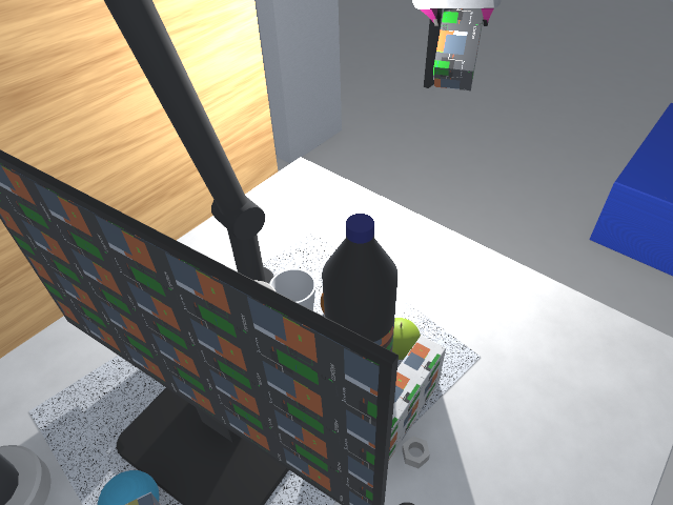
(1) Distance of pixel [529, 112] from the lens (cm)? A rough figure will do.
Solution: 250cm
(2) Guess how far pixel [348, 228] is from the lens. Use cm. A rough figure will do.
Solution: 53cm
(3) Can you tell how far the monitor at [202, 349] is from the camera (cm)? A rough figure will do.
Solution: 49cm
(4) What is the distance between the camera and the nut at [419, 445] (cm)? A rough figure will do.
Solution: 68cm
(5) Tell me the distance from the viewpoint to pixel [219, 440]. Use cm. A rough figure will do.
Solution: 69cm
